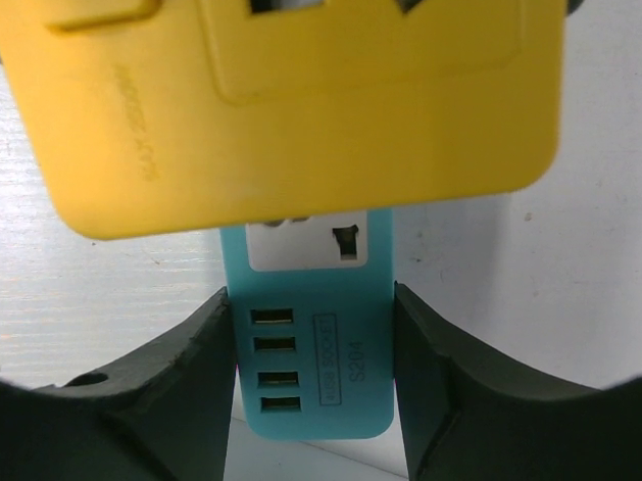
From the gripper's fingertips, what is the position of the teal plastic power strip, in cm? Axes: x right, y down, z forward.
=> (-0.1, 0.3, -2.5)
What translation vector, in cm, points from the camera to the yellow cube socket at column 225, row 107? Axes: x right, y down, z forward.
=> (-1.2, -1.7, 5.7)
